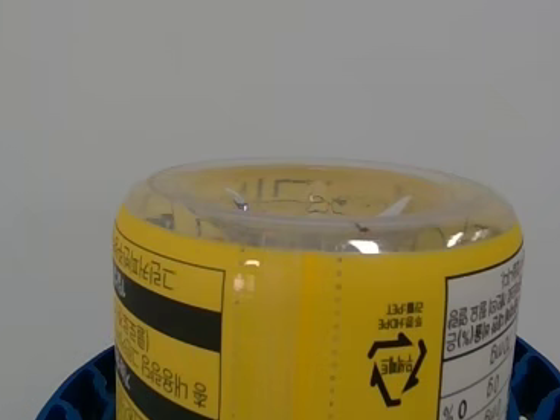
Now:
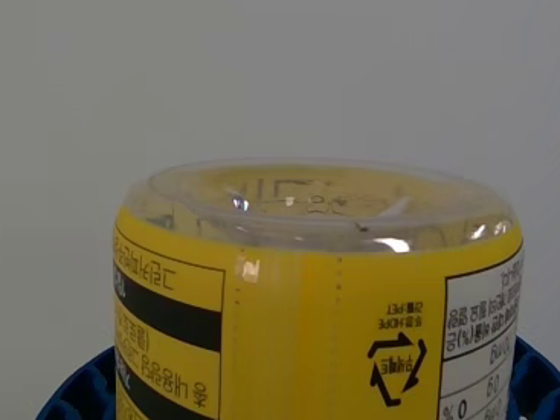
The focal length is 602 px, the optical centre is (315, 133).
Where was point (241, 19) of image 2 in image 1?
[489, 29]
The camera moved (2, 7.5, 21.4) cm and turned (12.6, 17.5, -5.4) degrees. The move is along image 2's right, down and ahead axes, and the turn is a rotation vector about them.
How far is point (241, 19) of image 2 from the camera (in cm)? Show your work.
Match in image 1: (489, 29)
Lens distortion: small
Corrected for the turn = (489, 29) rotated by (-12.6, -17.5, 5.4) degrees = (302, 172)
Disparity in y = 172 - 19 = 153 px
Pixels from centre = 172 - 133 = 39 px
Depth = (focal length * move down - pixels from centre * move ahead) / disparity = (602 * 7.5 - 39 * 21.4) / 153 = (4515 - 834.6) / 153 = 3680.4 / 153 = 24.1 cm
